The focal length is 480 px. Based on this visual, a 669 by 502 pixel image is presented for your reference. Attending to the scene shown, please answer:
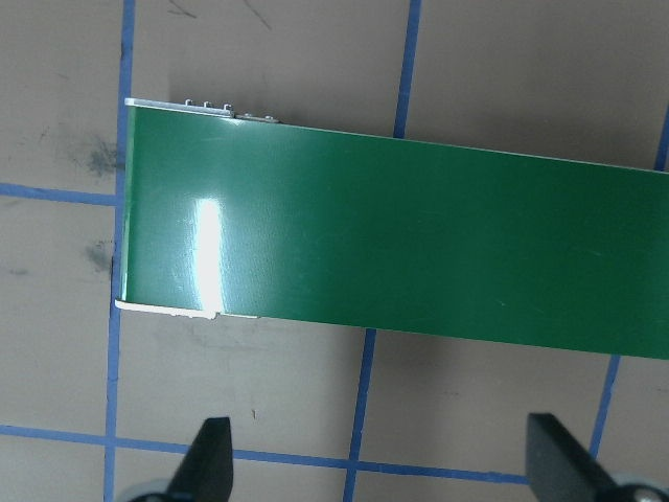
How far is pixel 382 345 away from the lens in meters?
0.47

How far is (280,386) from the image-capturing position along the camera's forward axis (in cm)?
47.1

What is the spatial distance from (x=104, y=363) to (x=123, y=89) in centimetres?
25.6

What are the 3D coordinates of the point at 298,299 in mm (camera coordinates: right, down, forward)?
(-32, 39, 384)

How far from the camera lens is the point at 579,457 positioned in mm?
118

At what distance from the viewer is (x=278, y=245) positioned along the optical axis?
1.242ft

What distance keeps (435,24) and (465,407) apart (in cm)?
35.8

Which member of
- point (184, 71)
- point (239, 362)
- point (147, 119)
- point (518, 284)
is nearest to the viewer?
point (147, 119)

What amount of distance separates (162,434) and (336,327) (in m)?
0.20

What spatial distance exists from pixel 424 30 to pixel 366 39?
5.1cm

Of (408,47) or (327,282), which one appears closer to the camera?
(327,282)

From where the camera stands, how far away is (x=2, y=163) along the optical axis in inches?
16.95

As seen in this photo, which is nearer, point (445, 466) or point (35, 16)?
point (35, 16)

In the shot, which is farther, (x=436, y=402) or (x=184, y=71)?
(x=436, y=402)

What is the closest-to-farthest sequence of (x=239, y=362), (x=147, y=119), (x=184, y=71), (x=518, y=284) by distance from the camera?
(x=147, y=119)
(x=518, y=284)
(x=184, y=71)
(x=239, y=362)

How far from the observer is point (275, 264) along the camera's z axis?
0.38 meters

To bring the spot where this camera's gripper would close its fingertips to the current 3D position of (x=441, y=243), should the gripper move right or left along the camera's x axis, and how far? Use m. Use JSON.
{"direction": "right", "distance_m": 0.069}

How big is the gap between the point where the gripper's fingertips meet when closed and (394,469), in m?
0.37

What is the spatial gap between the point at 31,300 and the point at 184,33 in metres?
0.28

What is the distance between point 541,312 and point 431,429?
173 mm

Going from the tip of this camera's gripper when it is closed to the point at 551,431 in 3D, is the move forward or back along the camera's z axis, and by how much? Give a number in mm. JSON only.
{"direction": "back", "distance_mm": 29}

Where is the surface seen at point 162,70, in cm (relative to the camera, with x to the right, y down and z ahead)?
(-15.3, -15.6, 42.0)

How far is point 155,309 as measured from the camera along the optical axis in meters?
0.38

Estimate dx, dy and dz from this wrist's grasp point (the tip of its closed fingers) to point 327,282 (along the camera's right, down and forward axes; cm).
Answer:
(-2.1, -3.2, 22.3)

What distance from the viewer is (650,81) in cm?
42.9

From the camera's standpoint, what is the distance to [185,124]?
1.181 feet

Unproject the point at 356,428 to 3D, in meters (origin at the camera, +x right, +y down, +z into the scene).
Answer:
(0.018, 0.177, 0.480)
